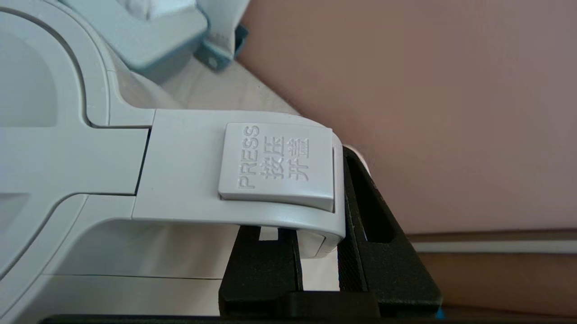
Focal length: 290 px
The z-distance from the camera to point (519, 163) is 45.5 cm.
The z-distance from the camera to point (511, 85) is 35.8 cm.
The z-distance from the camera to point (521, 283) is 62.6 cm.
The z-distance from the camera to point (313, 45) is 39.7 cm.
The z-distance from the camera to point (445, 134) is 45.4 cm.
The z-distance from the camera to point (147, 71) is 28.3 cm.
